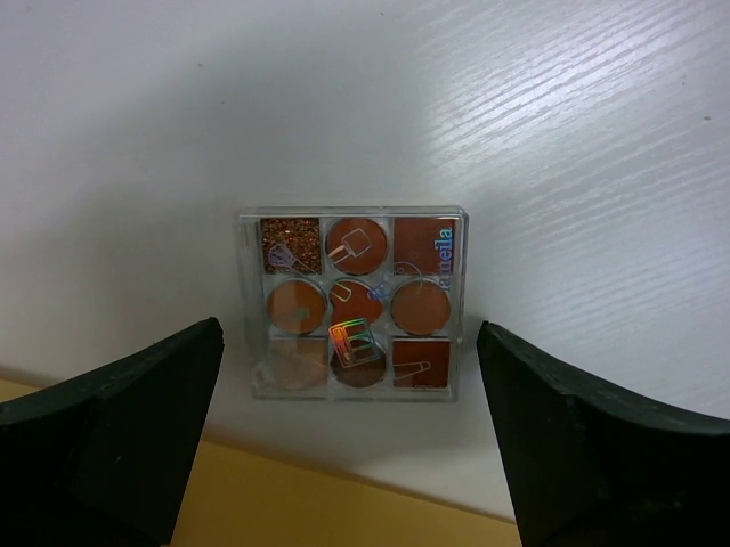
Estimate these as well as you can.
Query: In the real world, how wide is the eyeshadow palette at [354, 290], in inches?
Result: 2.9 in wide.
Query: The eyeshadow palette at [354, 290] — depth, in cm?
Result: Looks like 14.5 cm.
